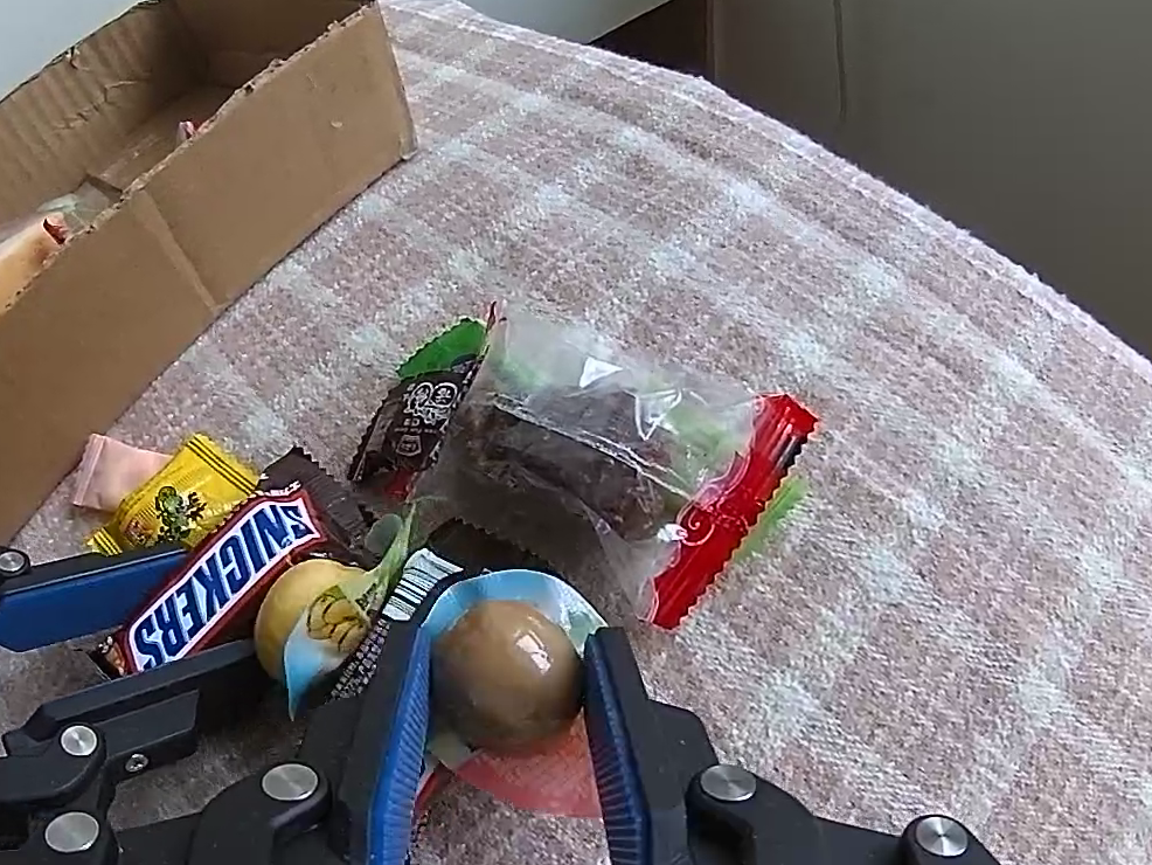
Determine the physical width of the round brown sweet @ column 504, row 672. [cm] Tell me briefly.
roughly 2.5cm

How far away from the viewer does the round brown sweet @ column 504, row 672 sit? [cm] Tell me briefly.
11.3cm, roughly.

